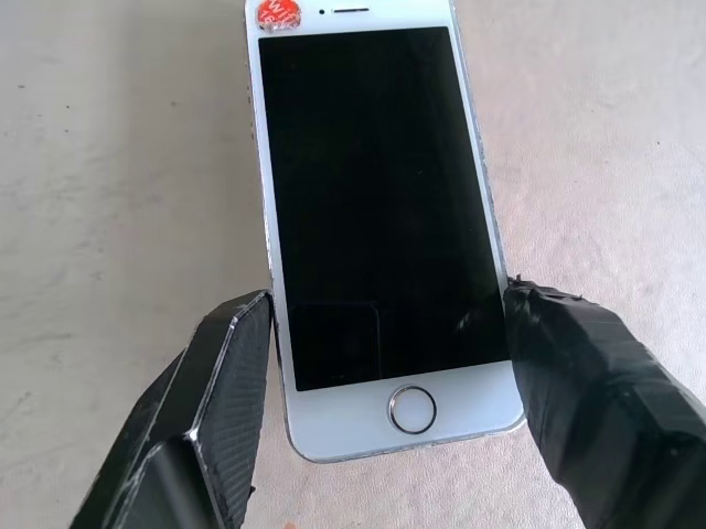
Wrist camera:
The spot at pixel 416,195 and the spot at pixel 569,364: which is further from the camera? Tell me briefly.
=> My answer is the spot at pixel 416,195.
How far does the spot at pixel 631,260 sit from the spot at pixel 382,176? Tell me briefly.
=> About 82 mm.
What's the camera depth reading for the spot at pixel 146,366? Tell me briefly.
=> Estimated at 113 mm.
